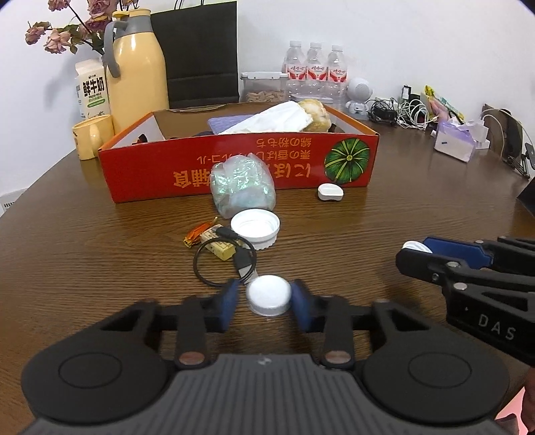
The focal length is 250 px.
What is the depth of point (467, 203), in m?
0.281
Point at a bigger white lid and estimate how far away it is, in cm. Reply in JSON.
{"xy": [256, 229], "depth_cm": 20.3}
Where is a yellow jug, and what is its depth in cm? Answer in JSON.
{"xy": [137, 70], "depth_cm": 38.7}
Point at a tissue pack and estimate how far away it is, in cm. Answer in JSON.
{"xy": [456, 144], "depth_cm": 43.2}
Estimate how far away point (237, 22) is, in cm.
53.5
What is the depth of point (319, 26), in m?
0.557
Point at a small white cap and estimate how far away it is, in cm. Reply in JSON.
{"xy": [268, 294], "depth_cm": 15.8}
